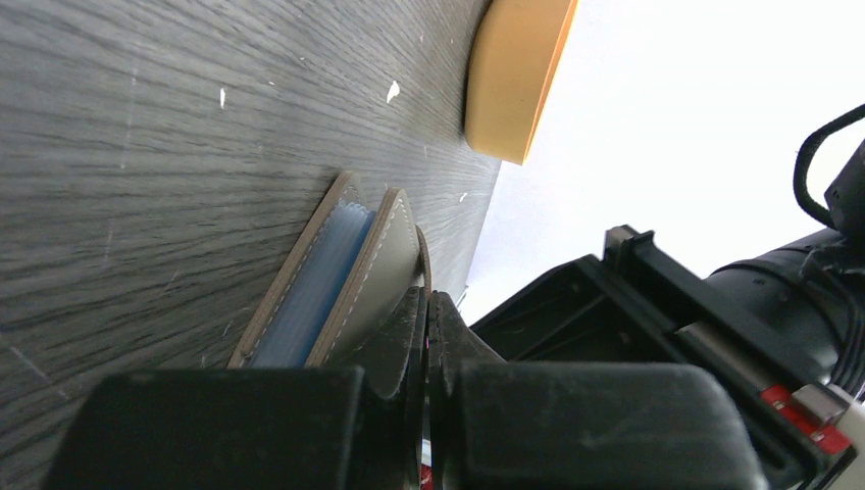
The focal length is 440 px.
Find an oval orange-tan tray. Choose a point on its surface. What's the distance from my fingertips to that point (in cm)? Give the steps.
Where the fingertips would meet: at (425, 300), depth ≈ 14.9 cm
Oval orange-tan tray: at (523, 30), depth ≈ 22.6 cm
Forward = object depth - fingertip depth = 22.6 - 14.9 = 7.7 cm
Right of the fingertips ≈ 5.0 cm
Down from the fingertips ≈ -13.0 cm
Total distance = sqrt(forward^2 + right^2 + down^2) = sqrt(7.7^2 + 5.0^2 + (-13.0)^2) = 15.9 cm
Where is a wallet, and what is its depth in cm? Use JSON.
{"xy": [358, 255], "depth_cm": 11.4}
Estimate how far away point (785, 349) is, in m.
0.131
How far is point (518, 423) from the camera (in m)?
0.032
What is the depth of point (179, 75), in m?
0.065
